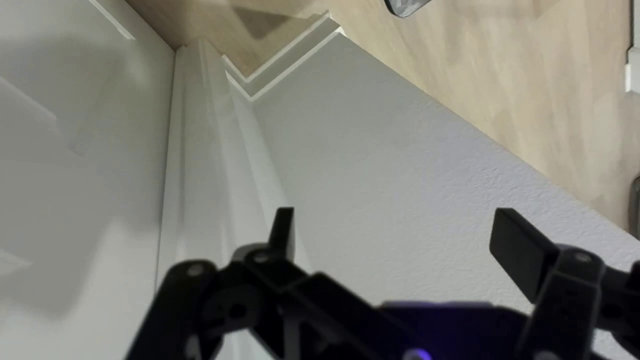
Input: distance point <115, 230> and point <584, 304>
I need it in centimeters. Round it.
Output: The distance is about 45cm.
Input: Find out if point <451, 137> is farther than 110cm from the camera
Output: Nope
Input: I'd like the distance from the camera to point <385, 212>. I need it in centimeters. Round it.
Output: 60cm, roughly.
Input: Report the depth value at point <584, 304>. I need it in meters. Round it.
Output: It's roughly 0.09m from the lens.
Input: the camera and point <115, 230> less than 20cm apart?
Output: Nope
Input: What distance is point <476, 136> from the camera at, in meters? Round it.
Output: I'd say 0.60m.
